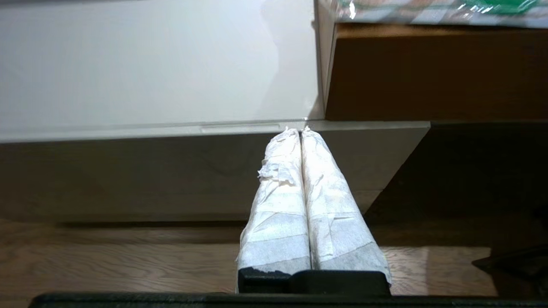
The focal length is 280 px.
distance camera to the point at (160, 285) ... 85.1 centimeters
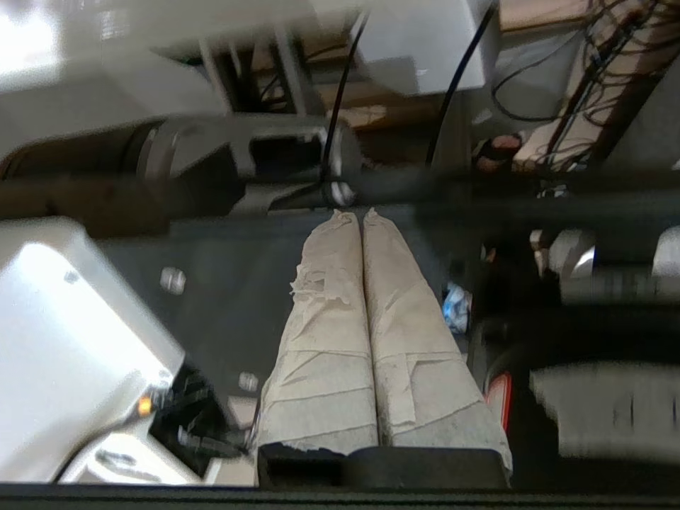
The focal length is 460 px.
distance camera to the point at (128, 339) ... 25.7 centimeters
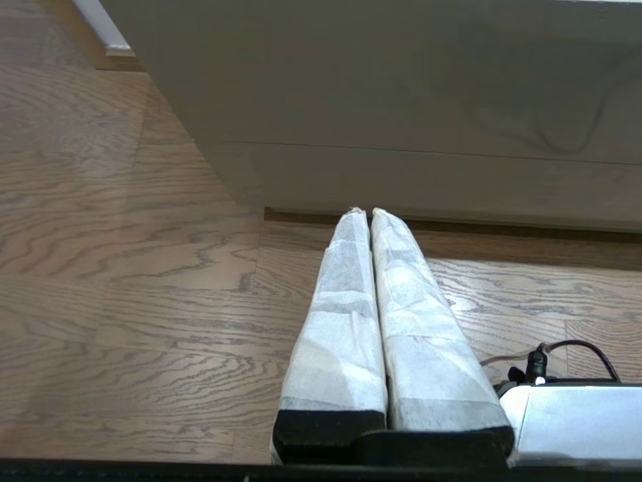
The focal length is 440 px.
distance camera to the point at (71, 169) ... 100.0 centimeters
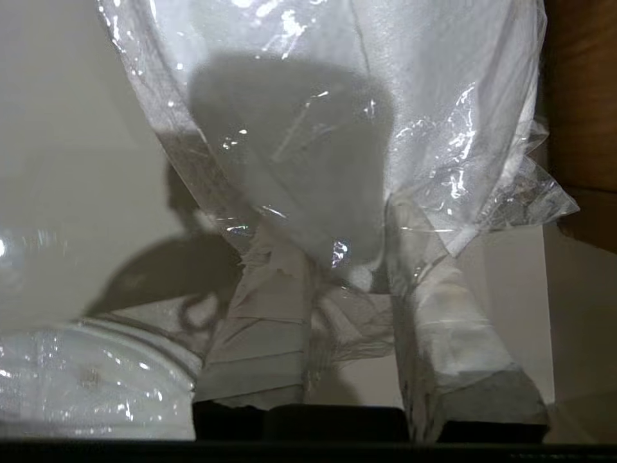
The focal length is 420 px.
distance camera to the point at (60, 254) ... 31.9 centimeters
